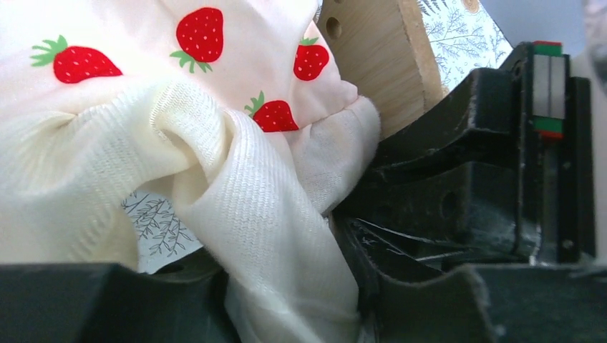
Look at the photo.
(1) Camera-to-spot at pixel (261, 151) range? A rough figure will do.
Solution: 80 mm
(2) Which is closer to where the photo was taken from, the spot at pixel (524, 61) or the spot at pixel (363, 76)?
Solution: the spot at pixel (524, 61)
(3) Are the camera and the spot at pixel (147, 166) separated by more than 40 mm?
Solution: yes
(4) How far does the spot at pixel (539, 189) lie from the point of view of this shot? A rough figure will do.
Solution: 72 mm
(5) What's the spatial distance between the spot at pixel (524, 61) and the spot at pixel (539, 189)? A rough figure will do.
Solution: 36 mm
(6) Along the viewing direction, how far away is the spot at pixel (89, 106)? A rough figure will do.
Solution: 82 mm
(7) depth of the spot at pixel (53, 194)
A rough figure will do.
Solution: 67 mm
